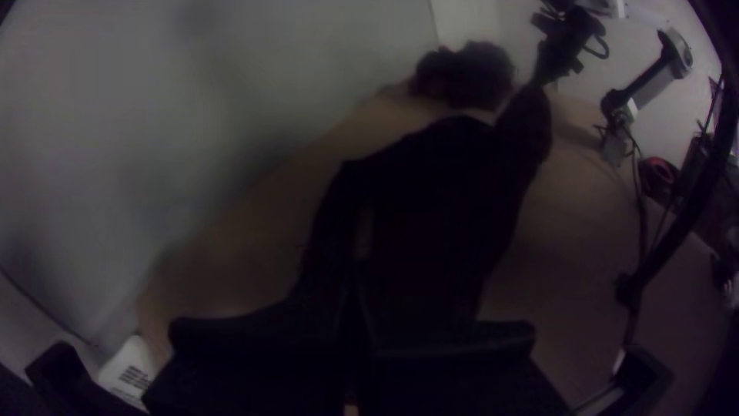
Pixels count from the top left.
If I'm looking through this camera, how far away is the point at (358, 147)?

around 0.598 meters

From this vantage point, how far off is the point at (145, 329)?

around 0.394 meters

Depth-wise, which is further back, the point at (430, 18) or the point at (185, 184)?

the point at (430, 18)

